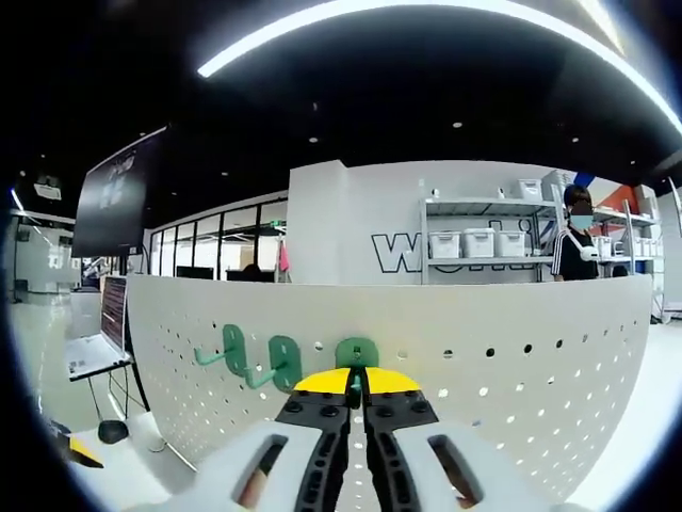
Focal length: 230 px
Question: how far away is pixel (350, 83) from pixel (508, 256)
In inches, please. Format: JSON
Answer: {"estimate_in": 85.8}

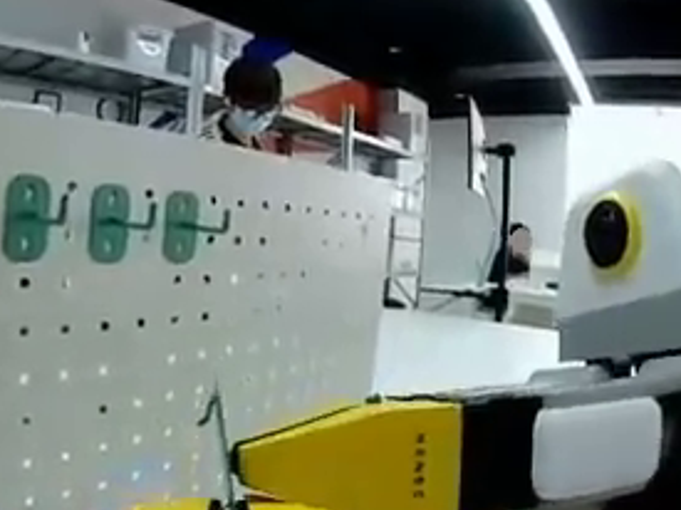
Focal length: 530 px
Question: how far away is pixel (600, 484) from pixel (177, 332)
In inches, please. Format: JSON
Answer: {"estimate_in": 10.8}

